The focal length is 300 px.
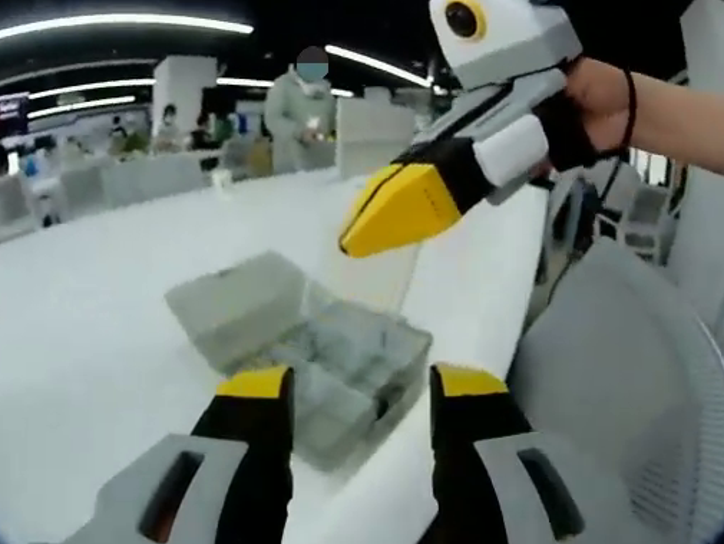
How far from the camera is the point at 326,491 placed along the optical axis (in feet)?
0.604

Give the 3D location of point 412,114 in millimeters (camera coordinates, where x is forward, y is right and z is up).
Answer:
(1584, 297, 904)

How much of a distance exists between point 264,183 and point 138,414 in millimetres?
1192

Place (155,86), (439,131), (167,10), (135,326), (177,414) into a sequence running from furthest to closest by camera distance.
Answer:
(155,86)
(167,10)
(135,326)
(177,414)
(439,131)

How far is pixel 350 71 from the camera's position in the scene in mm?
4634

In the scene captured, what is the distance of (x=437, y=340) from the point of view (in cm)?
35.6

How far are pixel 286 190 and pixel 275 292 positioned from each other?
0.867m

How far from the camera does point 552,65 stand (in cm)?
10.2

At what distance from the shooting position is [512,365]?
0.331 metres

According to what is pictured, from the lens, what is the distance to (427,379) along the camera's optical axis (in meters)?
0.300

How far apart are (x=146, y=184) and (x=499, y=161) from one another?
1.261 meters

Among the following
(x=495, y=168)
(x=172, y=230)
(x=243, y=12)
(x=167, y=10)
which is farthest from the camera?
(x=243, y=12)

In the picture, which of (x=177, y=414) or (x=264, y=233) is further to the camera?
(x=264, y=233)

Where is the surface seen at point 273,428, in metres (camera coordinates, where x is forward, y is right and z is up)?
(0.071, -0.023, -0.042)

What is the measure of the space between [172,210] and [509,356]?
971 millimetres

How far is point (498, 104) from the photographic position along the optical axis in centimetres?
12.2

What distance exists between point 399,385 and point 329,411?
2.62 inches

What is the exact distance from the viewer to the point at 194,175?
3.648 ft

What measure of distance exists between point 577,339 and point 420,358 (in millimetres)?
162

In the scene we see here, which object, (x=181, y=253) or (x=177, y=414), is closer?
(x=177, y=414)

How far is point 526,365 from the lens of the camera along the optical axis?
0.305m

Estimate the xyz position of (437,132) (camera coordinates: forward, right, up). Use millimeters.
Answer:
(147, 41, 73)

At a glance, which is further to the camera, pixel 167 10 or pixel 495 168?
pixel 167 10
